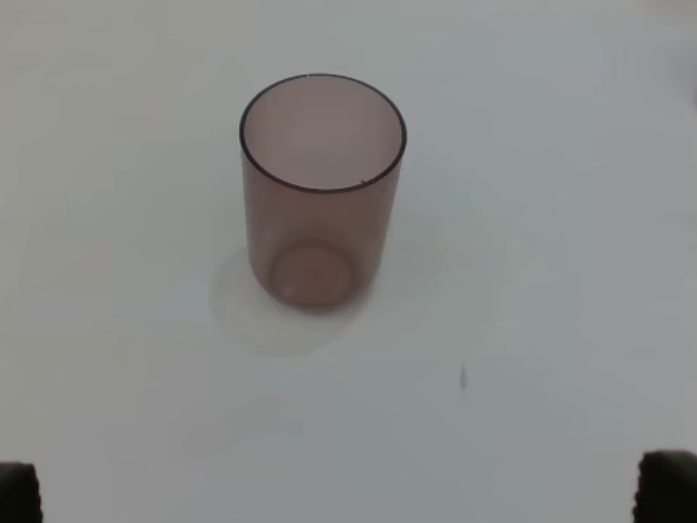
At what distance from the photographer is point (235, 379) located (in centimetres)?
38.7

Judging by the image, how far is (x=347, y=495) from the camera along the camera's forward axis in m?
0.36

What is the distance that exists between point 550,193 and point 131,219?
21.3 cm

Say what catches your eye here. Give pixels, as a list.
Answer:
- pinkish-brown cup (318, 189)

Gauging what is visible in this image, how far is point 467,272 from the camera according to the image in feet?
1.42

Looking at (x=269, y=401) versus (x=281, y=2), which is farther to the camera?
(x=281, y=2)

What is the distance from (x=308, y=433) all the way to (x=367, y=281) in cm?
7.8

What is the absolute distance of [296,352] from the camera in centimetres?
39.8

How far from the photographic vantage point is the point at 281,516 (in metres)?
0.35

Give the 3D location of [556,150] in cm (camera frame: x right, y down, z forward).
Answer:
(11.1, -5.9, 49.0)

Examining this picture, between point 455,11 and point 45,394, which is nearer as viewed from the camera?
point 45,394

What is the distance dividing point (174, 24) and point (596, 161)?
0.25 metres

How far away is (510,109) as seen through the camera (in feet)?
1.67

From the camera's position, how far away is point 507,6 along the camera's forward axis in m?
0.57

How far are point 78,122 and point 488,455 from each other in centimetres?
27.2

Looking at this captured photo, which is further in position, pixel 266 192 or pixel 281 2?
pixel 281 2

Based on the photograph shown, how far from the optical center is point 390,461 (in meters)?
0.37

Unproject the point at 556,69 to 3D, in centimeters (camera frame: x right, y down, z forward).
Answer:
(12.1, -11.2, 53.3)
